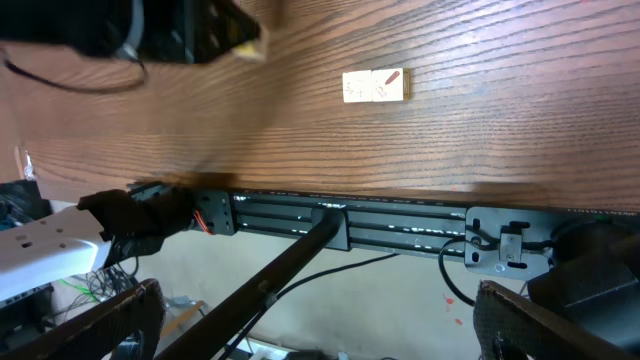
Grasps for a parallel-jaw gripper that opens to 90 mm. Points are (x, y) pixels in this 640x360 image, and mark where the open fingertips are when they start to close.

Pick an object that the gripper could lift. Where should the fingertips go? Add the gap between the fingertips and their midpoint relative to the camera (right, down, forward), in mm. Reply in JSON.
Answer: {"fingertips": [[379, 60], [379, 109]], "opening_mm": 49, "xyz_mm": [64, -97, 336]}

